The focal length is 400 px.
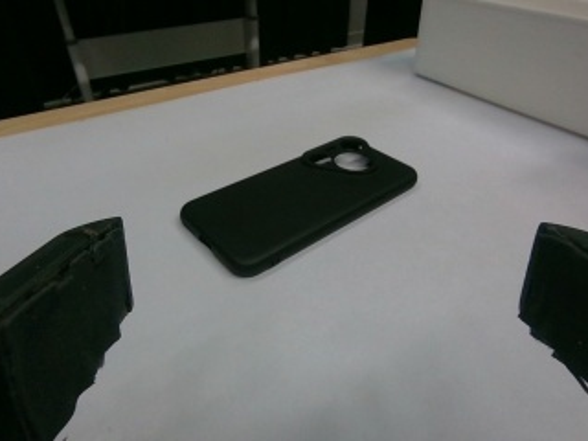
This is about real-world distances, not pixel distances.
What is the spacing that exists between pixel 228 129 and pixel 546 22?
29.8 centimetres

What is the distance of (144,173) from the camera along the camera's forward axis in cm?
30.2

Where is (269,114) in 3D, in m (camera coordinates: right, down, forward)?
(-0.025, -0.105, 0.395)

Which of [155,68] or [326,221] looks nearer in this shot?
[326,221]

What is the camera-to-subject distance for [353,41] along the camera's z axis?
2.70m

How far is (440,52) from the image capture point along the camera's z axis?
1.484ft

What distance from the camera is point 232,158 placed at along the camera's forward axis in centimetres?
32.2

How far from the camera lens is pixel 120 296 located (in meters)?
0.09

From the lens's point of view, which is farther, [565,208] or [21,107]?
[21,107]

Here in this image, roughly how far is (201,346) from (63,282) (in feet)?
0.42

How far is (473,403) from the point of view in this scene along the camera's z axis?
0.17 meters

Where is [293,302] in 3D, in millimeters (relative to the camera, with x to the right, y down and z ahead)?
(-1, 42, 207)

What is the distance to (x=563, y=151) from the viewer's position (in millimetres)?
348

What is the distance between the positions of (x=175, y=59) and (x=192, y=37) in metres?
0.12

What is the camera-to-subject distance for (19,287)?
6.0cm

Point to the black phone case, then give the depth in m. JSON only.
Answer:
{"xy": [298, 214], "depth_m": 0.251}

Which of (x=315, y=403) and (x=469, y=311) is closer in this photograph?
(x=315, y=403)

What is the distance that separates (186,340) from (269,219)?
0.294ft
